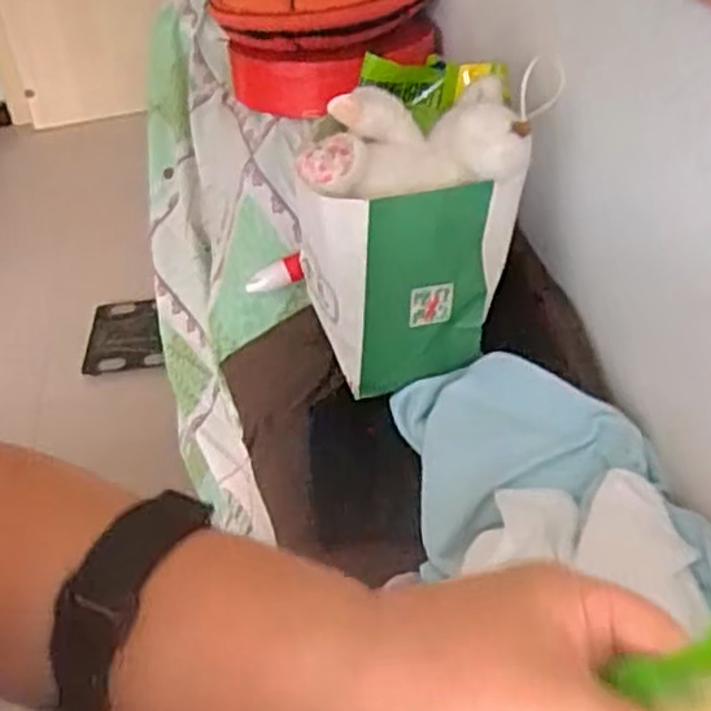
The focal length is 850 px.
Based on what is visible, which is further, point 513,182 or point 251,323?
point 251,323

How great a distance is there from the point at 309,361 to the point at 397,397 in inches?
7.46

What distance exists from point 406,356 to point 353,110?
0.792ft

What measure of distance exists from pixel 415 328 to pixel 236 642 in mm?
565

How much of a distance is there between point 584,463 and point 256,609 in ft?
1.75

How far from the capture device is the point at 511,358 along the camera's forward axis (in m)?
0.83

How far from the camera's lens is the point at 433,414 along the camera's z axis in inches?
32.66

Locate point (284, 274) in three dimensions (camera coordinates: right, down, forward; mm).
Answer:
(-83, -97, 997)

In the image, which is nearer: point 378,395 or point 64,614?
point 64,614

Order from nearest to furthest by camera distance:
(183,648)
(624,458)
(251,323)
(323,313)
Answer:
(183,648)
(624,458)
(323,313)
(251,323)

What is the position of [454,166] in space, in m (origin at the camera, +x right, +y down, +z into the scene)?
(0.089, -0.170, 0.748)

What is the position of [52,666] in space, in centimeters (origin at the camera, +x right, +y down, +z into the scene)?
(-9.9, 10.0, 29.4)

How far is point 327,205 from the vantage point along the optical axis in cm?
73.0

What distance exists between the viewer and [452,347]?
843 mm

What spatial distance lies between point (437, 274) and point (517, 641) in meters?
0.55

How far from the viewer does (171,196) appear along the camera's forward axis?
1312 mm

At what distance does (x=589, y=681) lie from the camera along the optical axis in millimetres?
260

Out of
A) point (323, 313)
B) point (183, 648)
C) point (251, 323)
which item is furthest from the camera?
point (251, 323)

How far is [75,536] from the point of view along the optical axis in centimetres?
29.7

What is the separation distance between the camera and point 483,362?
83.7 centimetres

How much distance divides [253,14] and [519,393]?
2.034 ft

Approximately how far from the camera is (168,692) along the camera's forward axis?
28.0 cm

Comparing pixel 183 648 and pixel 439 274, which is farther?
pixel 439 274
